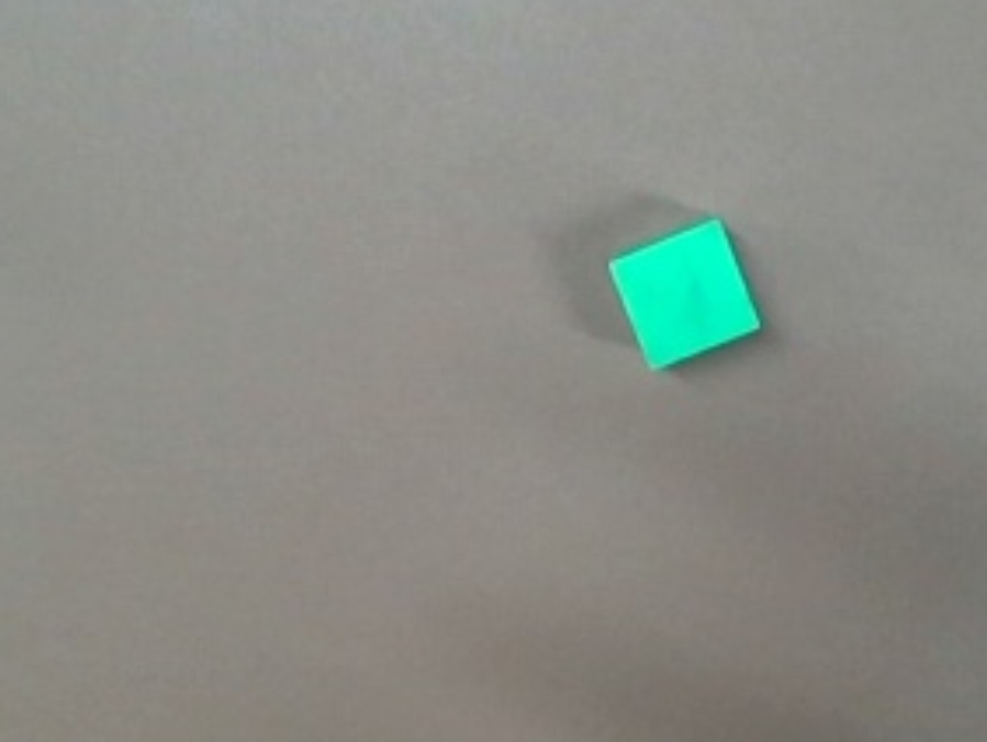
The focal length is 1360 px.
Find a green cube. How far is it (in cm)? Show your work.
Pixel: (687, 295)
Edge pixels: (630, 316), (741, 272)
Apparent span = sqrt((741 - 630)^2 + (316 - 272)^2) = 119 px
Physical span: about 3.4 cm
Distance from the camera = focal length * physical span / apparent span = 1360 * 3.4 / 119 = 38.9 cm
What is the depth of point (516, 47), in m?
0.408
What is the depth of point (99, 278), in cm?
43.1
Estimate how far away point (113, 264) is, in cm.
43.0
